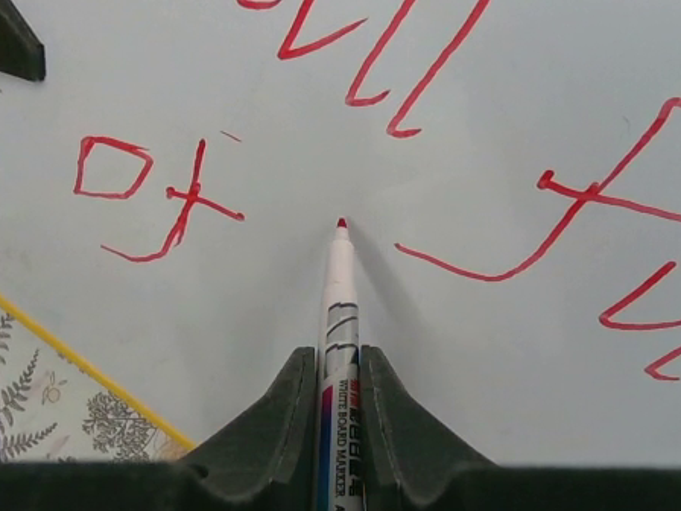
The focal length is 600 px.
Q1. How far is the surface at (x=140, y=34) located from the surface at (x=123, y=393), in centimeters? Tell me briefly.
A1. Just about 15.0 centimetres.

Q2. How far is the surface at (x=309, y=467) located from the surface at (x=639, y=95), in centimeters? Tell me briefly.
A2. Just about 12.2 centimetres.

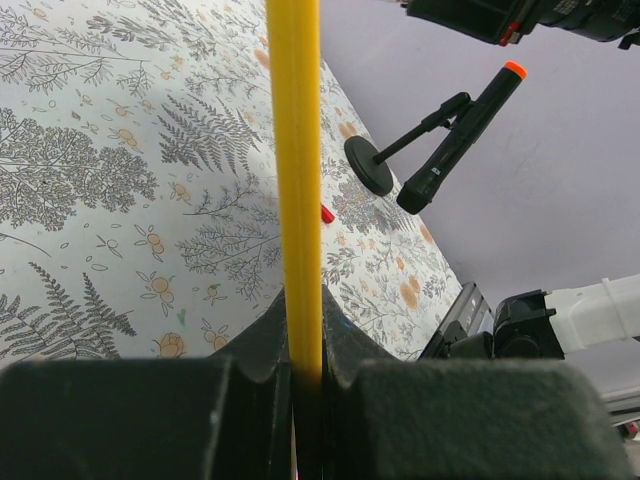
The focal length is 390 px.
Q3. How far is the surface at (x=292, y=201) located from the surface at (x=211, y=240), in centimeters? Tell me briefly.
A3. Just about 28.0 centimetres.

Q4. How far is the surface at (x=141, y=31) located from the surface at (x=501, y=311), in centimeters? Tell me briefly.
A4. Just about 52.4 centimetres.

